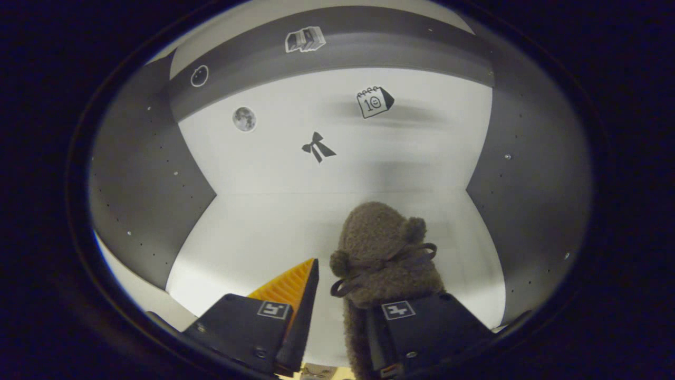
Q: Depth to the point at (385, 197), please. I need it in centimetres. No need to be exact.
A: 26
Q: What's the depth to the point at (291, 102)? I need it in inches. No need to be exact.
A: 7
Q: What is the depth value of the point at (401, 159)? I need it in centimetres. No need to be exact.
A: 22
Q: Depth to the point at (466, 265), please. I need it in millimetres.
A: 146
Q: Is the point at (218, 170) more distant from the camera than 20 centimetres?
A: Yes
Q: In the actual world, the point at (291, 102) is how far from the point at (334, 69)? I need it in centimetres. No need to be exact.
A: 7
